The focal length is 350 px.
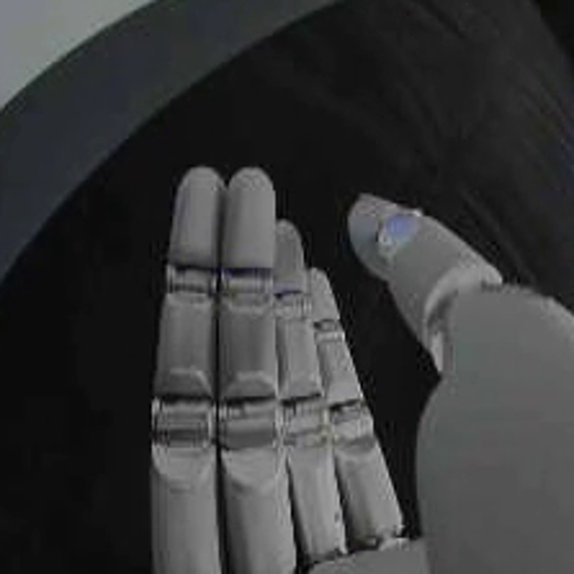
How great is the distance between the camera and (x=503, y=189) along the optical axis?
1.032 metres

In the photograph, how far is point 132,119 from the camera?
0.984 feet

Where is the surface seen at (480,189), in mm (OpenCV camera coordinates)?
(595, -269, 972)

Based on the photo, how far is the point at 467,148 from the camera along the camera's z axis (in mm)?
1000

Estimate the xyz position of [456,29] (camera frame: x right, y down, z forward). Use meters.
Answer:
(0.621, -0.882, 1.180)

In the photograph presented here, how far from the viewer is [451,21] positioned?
1186mm

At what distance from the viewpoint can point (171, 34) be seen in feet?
0.884

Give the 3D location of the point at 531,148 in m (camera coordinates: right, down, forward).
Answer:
(1.008, -0.528, 1.202)

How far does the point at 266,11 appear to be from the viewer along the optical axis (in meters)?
0.356

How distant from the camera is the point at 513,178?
3.531 ft

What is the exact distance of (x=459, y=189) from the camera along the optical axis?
3.047 ft

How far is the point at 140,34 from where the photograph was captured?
24.0cm
